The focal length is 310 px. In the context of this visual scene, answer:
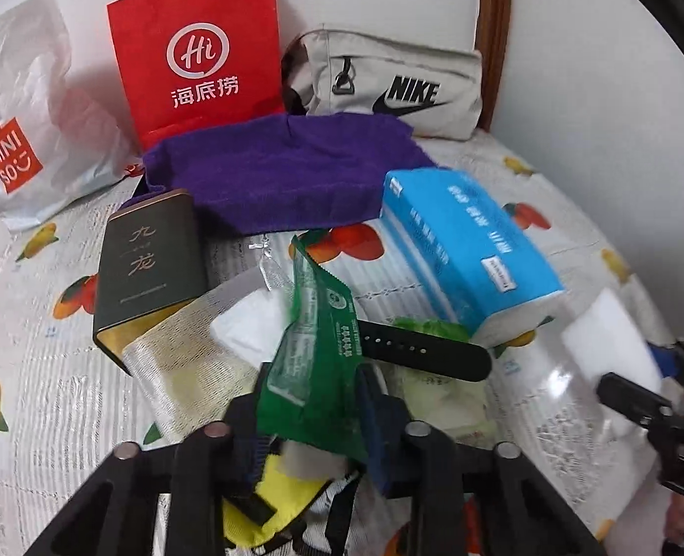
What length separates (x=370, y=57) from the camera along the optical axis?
37.2 cm

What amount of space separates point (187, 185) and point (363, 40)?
13.25 inches

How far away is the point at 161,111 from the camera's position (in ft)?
1.091

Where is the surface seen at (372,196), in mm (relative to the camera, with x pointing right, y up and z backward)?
(29, 75, -275)

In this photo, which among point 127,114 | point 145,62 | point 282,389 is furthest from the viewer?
point 127,114

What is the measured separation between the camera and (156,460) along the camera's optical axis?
0.061 metres

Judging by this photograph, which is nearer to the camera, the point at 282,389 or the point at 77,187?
the point at 282,389

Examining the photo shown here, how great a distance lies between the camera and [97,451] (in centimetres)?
12.8

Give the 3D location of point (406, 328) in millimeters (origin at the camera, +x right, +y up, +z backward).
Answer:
(36, -28, -166)

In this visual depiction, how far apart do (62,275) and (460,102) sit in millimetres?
619

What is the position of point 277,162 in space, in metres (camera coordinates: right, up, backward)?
(-0.078, 0.144, -0.353)

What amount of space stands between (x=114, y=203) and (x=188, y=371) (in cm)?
31.6

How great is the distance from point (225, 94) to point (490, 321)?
0.426 meters

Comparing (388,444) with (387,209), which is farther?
(387,209)

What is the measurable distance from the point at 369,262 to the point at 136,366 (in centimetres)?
19.4

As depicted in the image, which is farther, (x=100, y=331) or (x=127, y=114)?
(x=127, y=114)

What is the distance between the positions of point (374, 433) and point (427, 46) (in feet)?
1.790

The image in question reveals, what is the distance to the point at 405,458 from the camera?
0.069 metres

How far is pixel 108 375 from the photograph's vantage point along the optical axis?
0.168 metres

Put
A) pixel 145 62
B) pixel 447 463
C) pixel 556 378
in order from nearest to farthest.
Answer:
pixel 447 463 → pixel 556 378 → pixel 145 62

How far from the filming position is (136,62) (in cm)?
26.0

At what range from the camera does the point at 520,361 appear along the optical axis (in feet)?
0.655

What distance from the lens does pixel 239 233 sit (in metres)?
0.261
